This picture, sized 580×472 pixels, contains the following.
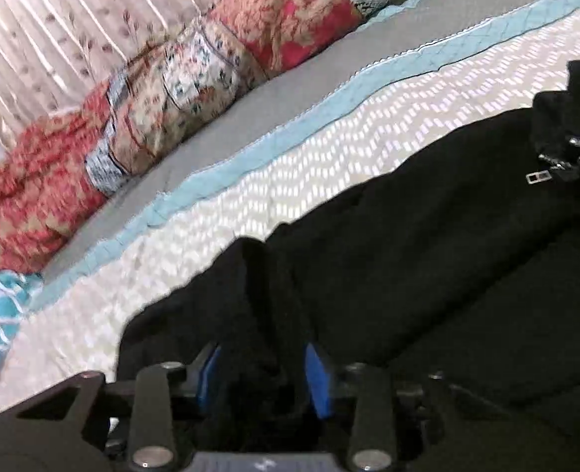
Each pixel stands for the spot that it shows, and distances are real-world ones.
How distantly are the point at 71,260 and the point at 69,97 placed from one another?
902mm

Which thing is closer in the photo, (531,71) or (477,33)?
(531,71)

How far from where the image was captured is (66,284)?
55.0cm

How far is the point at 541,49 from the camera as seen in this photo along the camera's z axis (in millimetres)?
240

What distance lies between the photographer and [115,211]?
2.034 ft

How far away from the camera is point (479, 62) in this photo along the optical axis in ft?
0.918

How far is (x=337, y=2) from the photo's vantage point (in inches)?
20.58

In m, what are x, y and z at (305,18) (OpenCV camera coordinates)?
(0.030, -0.356, 0.534)

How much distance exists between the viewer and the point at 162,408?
2.63 inches

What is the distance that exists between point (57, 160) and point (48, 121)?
0.888 ft

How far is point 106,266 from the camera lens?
47.9 centimetres

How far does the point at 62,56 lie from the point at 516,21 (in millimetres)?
1383

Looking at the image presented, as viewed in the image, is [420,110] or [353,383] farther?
[420,110]

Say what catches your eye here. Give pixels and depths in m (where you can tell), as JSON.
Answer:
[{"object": "black jacket", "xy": [444, 267]}, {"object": "pleated curtain", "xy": [21, 17], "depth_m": 0.948}, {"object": "bed", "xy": [181, 76], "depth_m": 0.575}]

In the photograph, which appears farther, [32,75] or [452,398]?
[32,75]

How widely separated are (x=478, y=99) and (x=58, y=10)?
4.574ft

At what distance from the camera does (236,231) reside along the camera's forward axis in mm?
332

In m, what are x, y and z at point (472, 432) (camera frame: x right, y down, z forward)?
(0.036, 0.037, 0.058)
